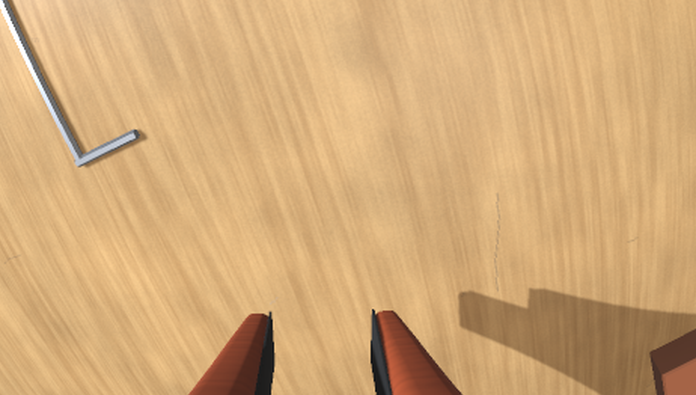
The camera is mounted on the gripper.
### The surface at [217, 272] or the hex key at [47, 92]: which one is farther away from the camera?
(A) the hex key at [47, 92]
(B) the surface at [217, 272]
B

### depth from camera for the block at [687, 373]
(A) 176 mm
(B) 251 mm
A

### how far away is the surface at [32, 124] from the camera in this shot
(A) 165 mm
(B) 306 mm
A

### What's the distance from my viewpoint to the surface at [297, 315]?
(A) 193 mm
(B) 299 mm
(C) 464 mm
A

